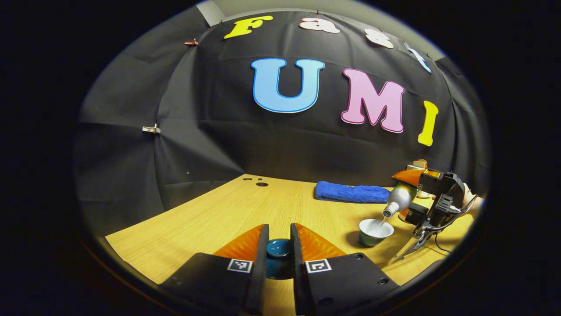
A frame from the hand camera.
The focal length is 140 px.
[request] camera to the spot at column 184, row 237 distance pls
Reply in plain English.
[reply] The distance from the camera to the spot at column 184, row 237 is 179 mm.
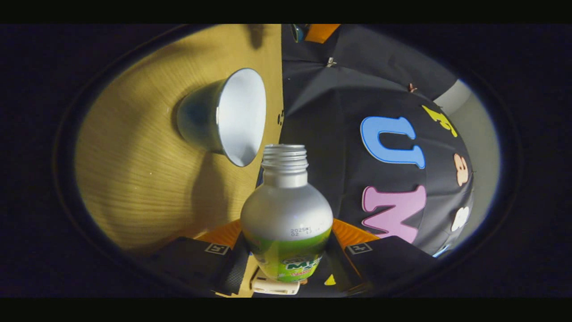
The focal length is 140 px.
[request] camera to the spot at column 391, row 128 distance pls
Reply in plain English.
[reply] The distance from the camera to the spot at column 391, row 128 is 433 mm.
